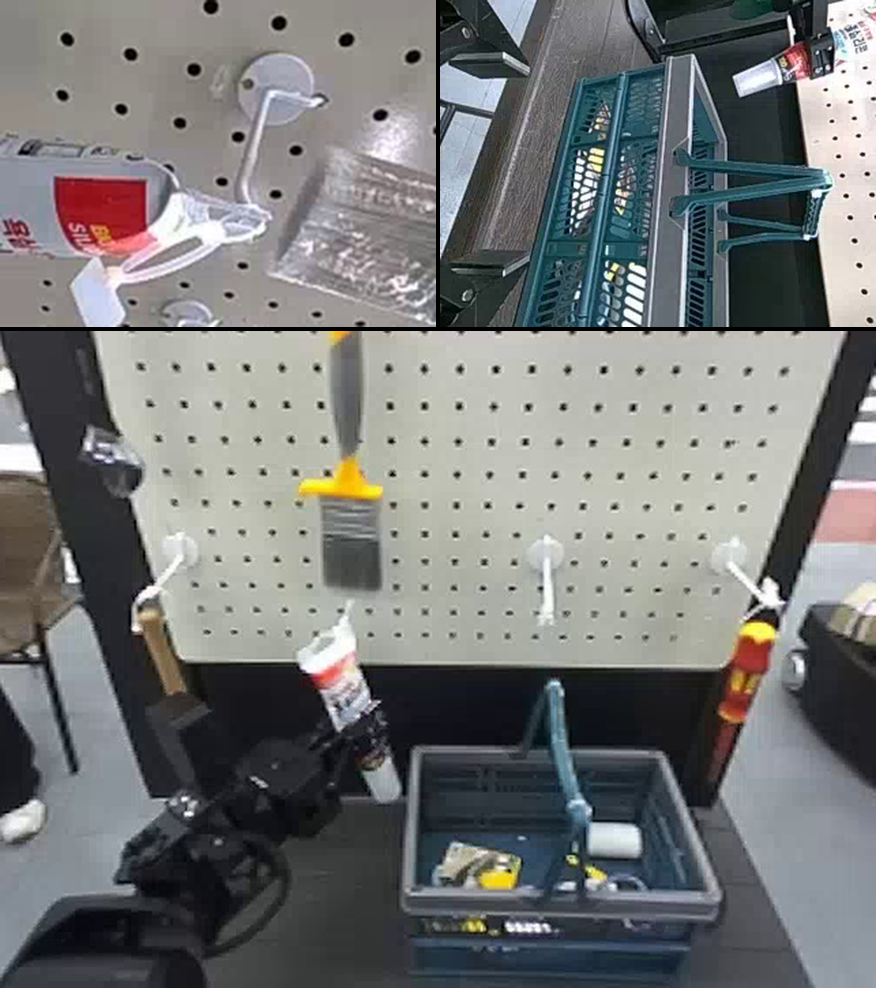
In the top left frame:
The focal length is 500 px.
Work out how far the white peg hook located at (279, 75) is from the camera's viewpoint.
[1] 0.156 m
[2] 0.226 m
[2]
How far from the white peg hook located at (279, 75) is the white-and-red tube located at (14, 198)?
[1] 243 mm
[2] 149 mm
[2]
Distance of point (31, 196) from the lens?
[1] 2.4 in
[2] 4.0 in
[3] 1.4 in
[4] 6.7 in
[2]
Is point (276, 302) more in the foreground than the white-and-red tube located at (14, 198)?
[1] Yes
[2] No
[2]
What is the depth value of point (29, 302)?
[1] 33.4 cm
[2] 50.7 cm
[1]
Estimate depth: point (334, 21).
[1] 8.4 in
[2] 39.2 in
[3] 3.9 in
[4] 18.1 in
[1]
